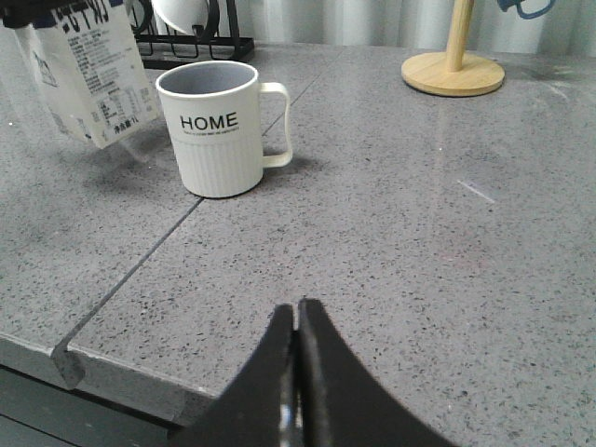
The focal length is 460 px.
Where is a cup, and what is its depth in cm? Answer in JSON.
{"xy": [209, 98], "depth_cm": 34.5}
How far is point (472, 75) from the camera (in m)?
0.575
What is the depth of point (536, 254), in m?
0.325
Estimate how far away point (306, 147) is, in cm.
47.2
